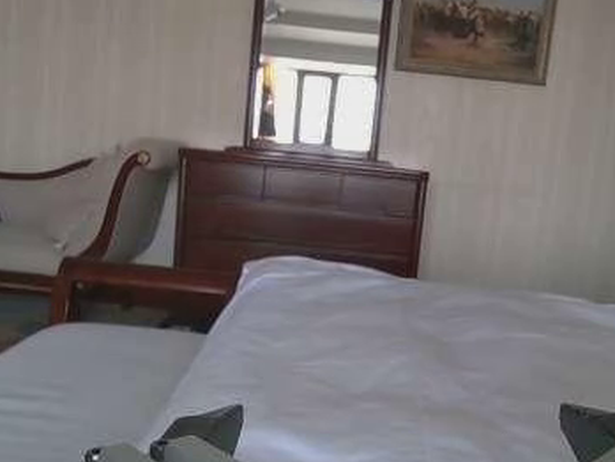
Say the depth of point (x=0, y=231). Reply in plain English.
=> It's roughly 339 cm from the lens.
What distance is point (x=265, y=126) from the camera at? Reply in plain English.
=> Close to 362 cm.
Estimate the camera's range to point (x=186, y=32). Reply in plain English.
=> Estimated at 362 cm.
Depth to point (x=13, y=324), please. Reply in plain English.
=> It's roughly 317 cm from the lens.
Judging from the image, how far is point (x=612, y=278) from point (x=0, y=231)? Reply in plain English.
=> About 310 cm, straight-line.
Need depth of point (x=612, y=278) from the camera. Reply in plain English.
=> Roughly 364 cm.
